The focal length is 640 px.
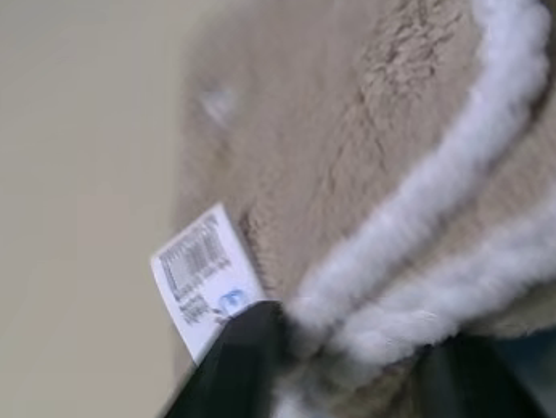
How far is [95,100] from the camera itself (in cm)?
49.5

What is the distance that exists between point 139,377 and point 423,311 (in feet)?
0.670

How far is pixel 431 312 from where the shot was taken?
4.42 inches

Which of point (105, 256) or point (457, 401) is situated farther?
point (105, 256)

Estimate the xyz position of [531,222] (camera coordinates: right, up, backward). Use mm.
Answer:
(42, -2, -105)

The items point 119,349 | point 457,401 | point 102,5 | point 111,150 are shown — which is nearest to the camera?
point 457,401

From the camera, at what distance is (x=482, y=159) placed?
11.4 centimetres

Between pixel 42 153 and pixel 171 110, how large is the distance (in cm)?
15.6

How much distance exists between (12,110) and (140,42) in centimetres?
18.8

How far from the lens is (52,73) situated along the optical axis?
1.945ft

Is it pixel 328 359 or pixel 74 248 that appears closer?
pixel 328 359

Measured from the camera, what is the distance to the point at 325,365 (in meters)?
0.127

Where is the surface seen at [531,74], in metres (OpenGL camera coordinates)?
(0.044, 0.023, -0.114)

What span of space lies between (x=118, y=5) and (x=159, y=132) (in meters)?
0.225

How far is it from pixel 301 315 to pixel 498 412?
4.8cm

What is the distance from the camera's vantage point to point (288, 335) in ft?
0.421

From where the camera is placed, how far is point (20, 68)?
0.664 metres

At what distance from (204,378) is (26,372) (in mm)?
292

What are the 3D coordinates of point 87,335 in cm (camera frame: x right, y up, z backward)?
(-10.1, -6.8, -33.1)

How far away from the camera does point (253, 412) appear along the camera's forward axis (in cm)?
8.9

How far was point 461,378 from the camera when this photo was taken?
96mm

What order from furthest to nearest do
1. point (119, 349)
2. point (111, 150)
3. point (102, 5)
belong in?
1. point (102, 5)
2. point (111, 150)
3. point (119, 349)
